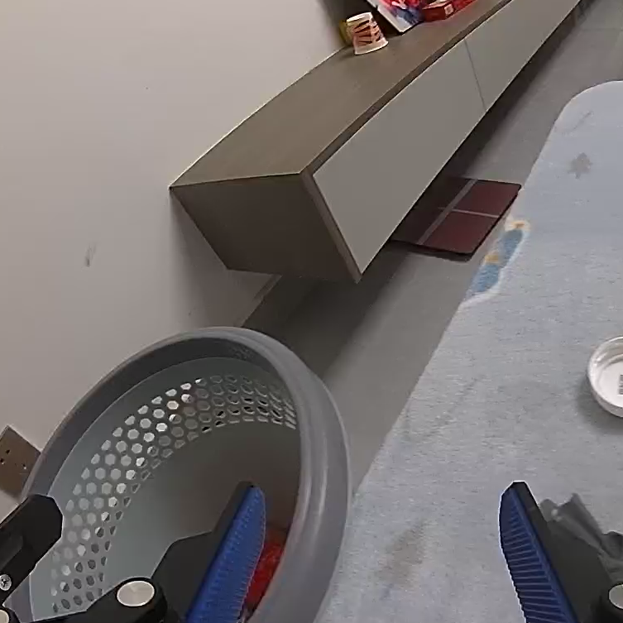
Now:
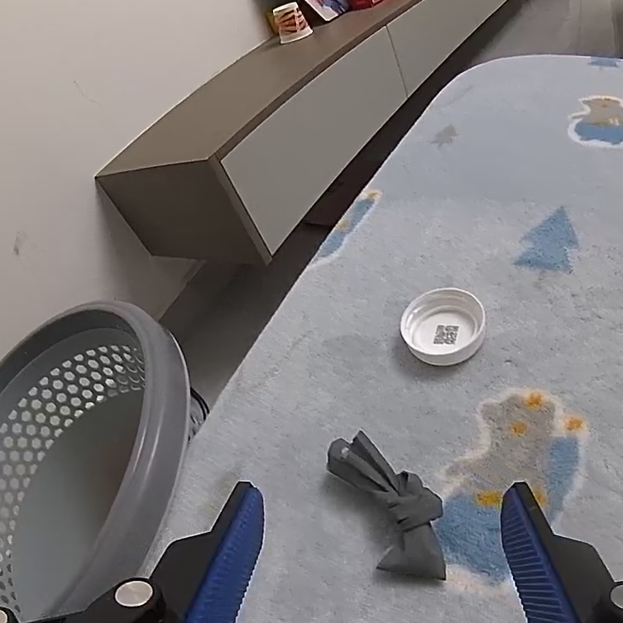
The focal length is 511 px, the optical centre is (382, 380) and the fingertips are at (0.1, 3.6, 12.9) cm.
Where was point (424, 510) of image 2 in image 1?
out of view
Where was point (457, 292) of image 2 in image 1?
out of view
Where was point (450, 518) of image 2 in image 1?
out of view
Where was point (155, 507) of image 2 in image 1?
[324, 565]
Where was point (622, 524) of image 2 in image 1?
out of view
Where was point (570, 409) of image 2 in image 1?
out of view
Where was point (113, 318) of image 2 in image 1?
[235, 348]
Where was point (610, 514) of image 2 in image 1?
out of view
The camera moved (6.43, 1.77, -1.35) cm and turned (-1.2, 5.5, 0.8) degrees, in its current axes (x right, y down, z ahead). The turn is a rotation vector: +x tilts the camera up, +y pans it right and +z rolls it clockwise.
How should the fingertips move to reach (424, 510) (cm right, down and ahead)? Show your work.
Match in image 1: out of view, so can't triangulate
Estimated depth ≈ 18.1 cm
Right of the camera = (x − centre x) × depth ÷ focal length = (424 − 382) × 18.1 ÷ 511 = 1.5 cm
Down from the camera = (y − centre y) × depth ÷ focal length = (510 − 380) × 18.1 ÷ 511 = 4.6 cm
From the fingertips = (right, down, depth) − fingertips = (1.5, 4.6, 18.1) − (0.1, 3.6, 12.9) = (1.4, 1.0, 5.2) cm
Would closing now pinch that exact spot? no
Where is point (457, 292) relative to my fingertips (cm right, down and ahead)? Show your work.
Match in image 1: out of view, so can't triangulate
Estimated depth ≈ 24.5 cm
Right of the camera = (x − centre x) × depth ÷ focal length = (457 − 382) × 24.5 ÷ 511 = 3.6 cm
Down from the camera = (y − centre y) × depth ÷ focal length = (292 − 380) × 24.5 ÷ 511 = -4.2 cm
From the fingertips = (right, down, depth) − fingertips = (3.6, -4.2, 24.5) − (0.1, 3.6, 12.9) = (3.5, -7.8, 11.6) cm
Would closing now pinch that exact spot? no
